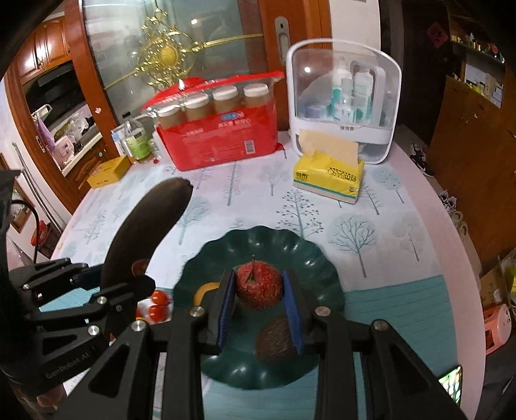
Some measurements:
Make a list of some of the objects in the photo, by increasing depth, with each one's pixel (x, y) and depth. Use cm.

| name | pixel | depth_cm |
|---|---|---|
| dark green scalloped plate | [237, 366] | 20.2 |
| red cherry tomato | [157, 313] | 24.8 |
| yellow tissue pack | [329, 166] | 34.6 |
| yellow box | [321, 173] | 35.0 |
| white clear storage box | [350, 90] | 35.7 |
| red plastic jar package | [233, 118] | 39.1 |
| yellow box | [111, 171] | 51.9 |

